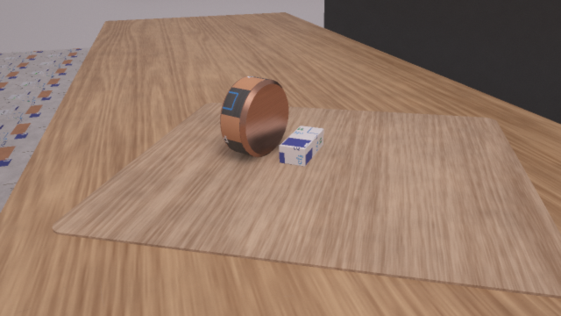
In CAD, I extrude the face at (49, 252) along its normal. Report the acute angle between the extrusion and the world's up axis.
0 degrees

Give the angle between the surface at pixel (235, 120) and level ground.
78 degrees

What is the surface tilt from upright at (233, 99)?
40 degrees

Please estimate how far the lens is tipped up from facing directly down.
66 degrees

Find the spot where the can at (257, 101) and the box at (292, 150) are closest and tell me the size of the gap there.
10 millimetres

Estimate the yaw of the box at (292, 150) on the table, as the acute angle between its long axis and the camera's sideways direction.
68 degrees

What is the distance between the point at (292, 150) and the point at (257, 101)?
63 millimetres

